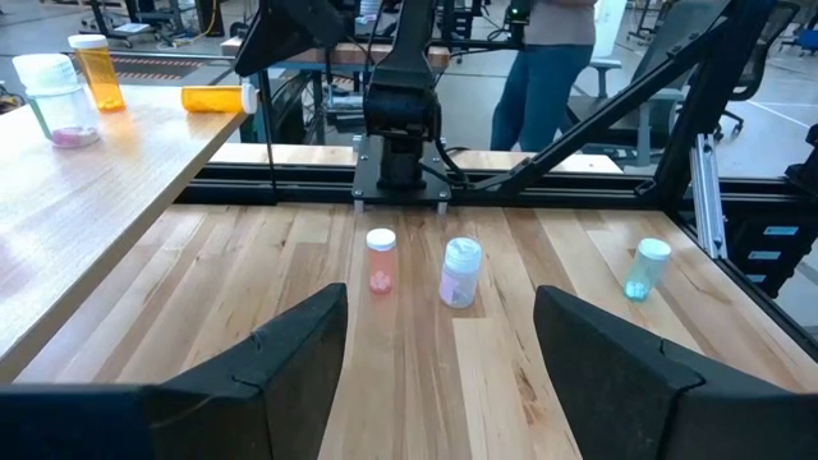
To crop this photo so the orange medicine bottle at x=234, y=100 is cut out but the pink medicine bottle at x=381, y=238 stays in, which side should be trimmed: right or left? Return JSON.
Answer:
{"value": "left"}
To set a cup down right next to the orange medicine bottle at x=234, y=100, which side of the image should it go on, right or left? Return JSON.
Answer:
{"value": "left"}
If the pink medicine bottle at x=381, y=238 tows the white cap at x=655, y=248 behind it, which way is the pair heading in the image, right or left? Return JSON.
Answer:
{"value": "left"}
